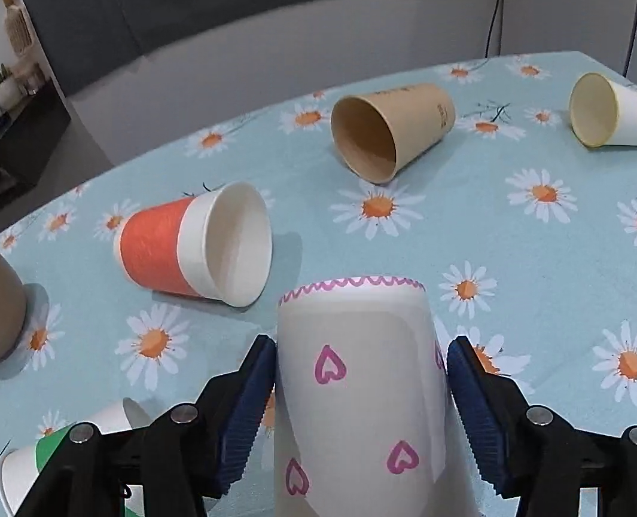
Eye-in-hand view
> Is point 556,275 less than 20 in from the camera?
yes
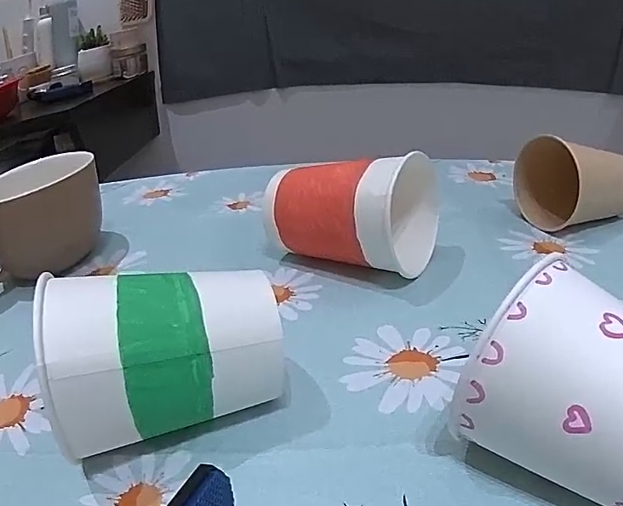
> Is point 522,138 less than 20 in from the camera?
no
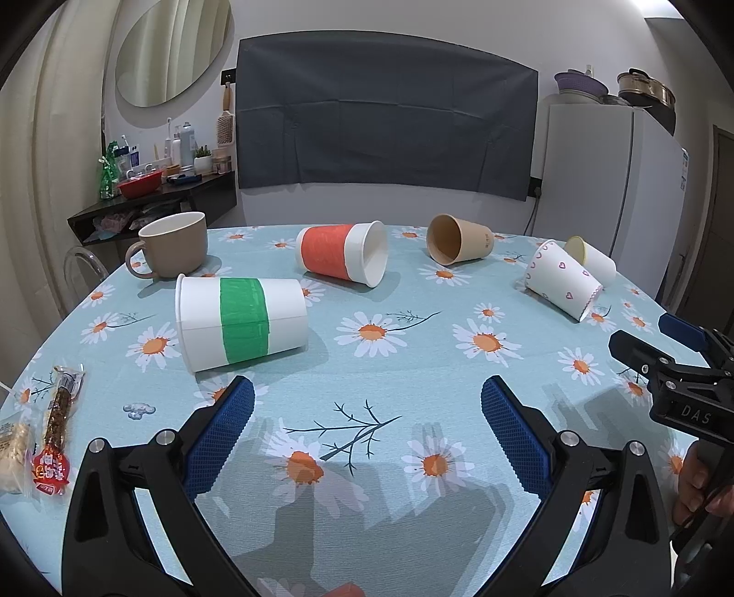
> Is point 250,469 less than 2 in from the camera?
no
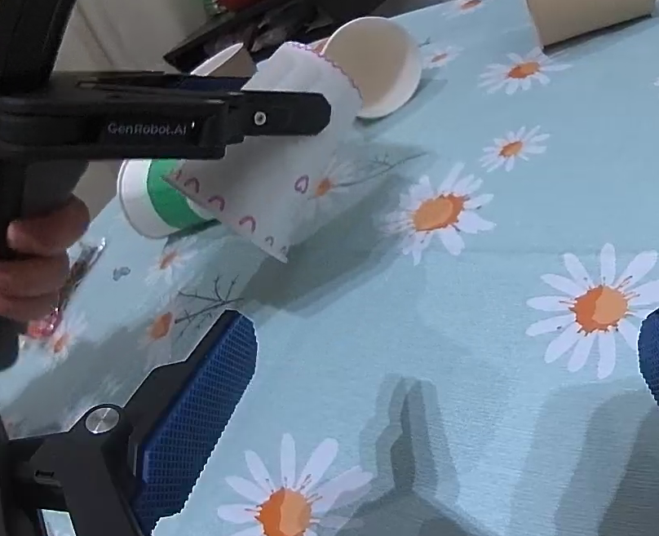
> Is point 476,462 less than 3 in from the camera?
no
